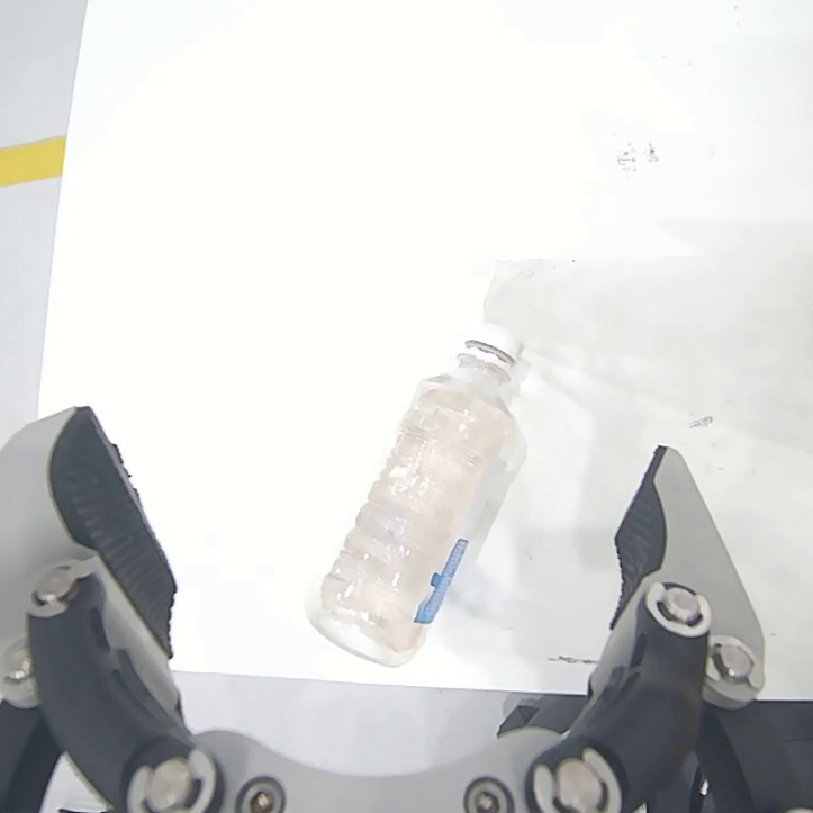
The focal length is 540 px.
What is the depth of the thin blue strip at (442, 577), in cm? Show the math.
Physical size ≈ 4.6 cm
Endpoints: (421, 625), (460, 539)
Apparent size = √((460 − 421)² + (625 − 539)²) = 94 px
Depth = focal length × physical size / apparent size = 540 × 4.6 / 94 = 26.4 cm
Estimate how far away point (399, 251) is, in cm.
34.5
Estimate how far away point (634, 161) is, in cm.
32.5
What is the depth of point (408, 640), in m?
0.26
